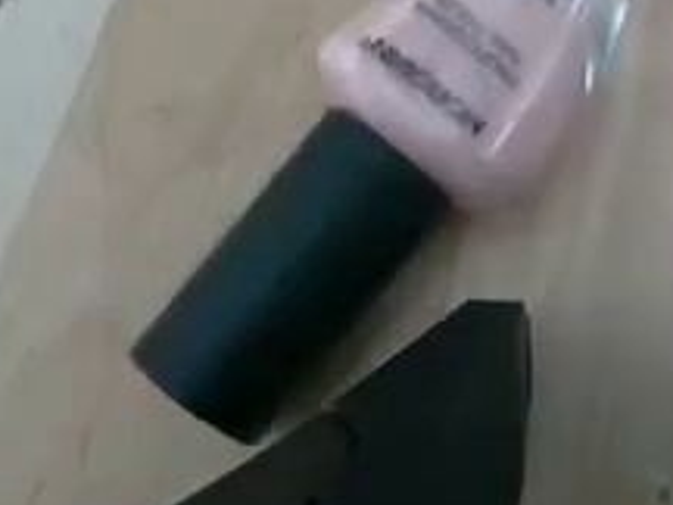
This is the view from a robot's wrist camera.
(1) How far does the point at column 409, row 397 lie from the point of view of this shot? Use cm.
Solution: roughly 8.0 cm
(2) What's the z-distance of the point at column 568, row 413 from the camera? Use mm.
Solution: roughly 121 mm
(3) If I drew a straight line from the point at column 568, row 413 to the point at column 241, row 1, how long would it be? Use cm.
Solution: roughly 6.8 cm
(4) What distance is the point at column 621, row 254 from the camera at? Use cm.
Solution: roughly 12.2 cm
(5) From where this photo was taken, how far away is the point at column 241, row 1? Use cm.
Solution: roughly 13.8 cm
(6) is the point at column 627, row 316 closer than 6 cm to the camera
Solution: no
